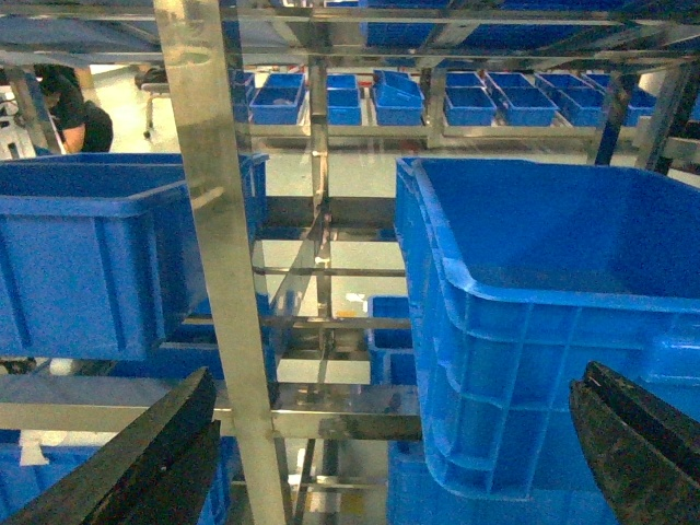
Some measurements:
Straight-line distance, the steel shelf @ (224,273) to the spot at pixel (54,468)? 54.0 cm
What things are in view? Blue bins, metal racks, a person, dark gripper fingers
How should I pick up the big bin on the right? Grip it firmly by its rim and keep it level as you lift it clear of the metal frame.
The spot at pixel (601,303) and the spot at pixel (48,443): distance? 73.2 cm
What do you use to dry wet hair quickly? A hair dryer
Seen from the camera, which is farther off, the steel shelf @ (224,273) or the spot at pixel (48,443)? The spot at pixel (48,443)
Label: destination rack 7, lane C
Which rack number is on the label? The label says rack 7.
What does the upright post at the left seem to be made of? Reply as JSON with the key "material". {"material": "metal"}
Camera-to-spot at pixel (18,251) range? 42.2 cm
